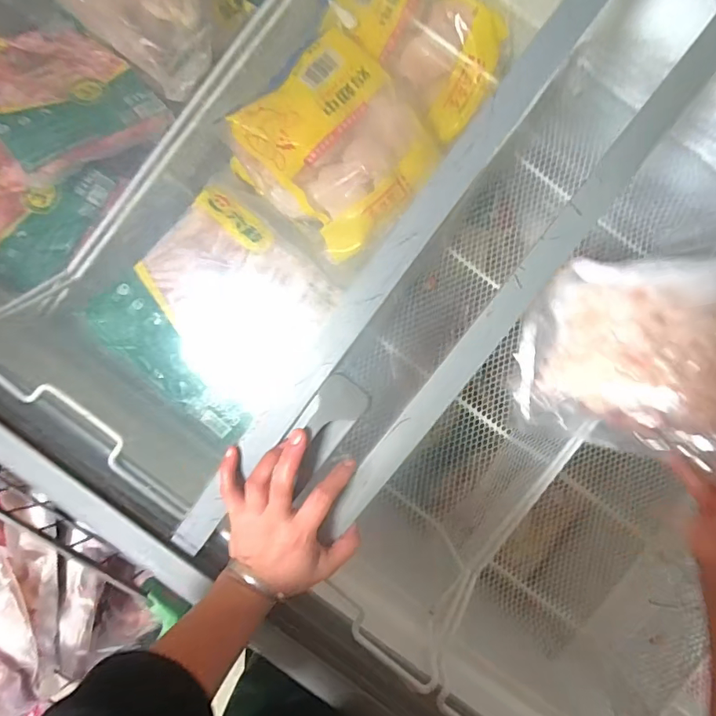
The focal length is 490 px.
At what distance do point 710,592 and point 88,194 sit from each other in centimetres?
74.0

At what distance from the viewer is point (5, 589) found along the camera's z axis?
528 mm

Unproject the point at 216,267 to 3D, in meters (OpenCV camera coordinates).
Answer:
(-0.169, -0.107, 0.594)

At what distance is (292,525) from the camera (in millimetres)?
410

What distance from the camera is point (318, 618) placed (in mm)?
480

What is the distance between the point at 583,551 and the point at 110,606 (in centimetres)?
75.2

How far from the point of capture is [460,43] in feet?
1.998

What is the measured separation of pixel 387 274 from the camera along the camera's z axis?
40.0 cm

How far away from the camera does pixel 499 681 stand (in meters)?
0.587

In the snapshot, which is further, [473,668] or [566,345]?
[473,668]

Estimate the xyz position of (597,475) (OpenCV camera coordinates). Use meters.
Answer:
(0.357, 0.175, 0.712)

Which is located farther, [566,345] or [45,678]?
[45,678]

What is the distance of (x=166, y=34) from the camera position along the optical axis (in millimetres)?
570

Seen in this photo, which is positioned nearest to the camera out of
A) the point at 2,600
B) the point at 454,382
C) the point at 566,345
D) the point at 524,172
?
the point at 454,382

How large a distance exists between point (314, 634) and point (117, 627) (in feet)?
0.959

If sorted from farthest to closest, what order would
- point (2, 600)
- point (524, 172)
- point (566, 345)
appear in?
point (524, 172), point (2, 600), point (566, 345)

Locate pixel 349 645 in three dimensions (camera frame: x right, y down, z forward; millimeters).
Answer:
(-8, 284, 478)

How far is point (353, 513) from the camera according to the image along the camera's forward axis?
0.448 m

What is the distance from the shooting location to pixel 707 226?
63.1 centimetres

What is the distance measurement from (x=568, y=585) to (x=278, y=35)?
3.159 ft

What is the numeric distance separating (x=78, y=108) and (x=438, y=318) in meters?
0.521

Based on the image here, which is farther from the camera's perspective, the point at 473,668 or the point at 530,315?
the point at 473,668

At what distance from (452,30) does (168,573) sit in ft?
2.256
